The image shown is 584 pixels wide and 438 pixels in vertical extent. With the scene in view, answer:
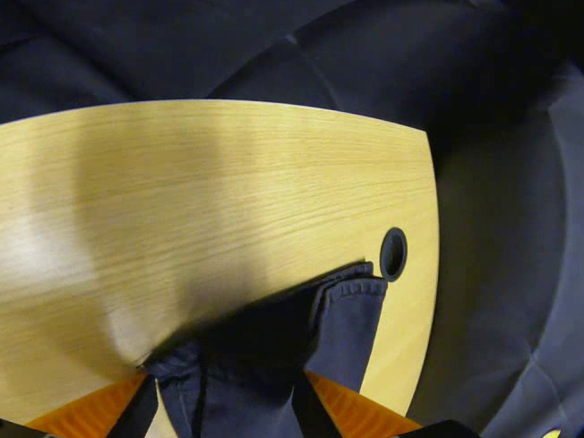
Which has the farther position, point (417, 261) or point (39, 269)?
point (417, 261)

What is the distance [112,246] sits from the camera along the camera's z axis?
12.0 centimetres

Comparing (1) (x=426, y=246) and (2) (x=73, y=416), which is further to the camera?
(1) (x=426, y=246)

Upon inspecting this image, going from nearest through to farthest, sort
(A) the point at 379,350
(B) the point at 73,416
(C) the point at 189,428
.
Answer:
(B) the point at 73,416
(C) the point at 189,428
(A) the point at 379,350

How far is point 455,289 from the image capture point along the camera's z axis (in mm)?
366

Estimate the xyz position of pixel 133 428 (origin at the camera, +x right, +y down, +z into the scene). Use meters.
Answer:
(-0.062, 0.098, 0.075)

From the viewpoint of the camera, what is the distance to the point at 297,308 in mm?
193

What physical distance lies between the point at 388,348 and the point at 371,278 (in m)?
0.152

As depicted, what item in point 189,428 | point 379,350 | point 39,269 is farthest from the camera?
point 379,350

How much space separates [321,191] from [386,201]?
0.336ft

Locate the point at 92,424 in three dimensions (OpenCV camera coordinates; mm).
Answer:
(-70, 83, 59)

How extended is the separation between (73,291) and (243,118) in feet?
0.497

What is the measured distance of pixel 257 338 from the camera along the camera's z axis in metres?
0.168

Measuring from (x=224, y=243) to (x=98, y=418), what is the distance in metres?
0.125

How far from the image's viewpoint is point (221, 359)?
14.6 cm

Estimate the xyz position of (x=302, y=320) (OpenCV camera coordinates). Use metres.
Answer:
(0.009, 0.081, 0.193)

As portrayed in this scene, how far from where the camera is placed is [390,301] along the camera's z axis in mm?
306

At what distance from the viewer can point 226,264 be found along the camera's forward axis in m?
0.164

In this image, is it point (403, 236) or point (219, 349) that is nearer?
point (219, 349)

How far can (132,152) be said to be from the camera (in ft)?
0.419

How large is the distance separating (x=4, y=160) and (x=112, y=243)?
7.8 centimetres

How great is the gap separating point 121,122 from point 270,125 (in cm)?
9.8

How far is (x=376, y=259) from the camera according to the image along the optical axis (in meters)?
0.274
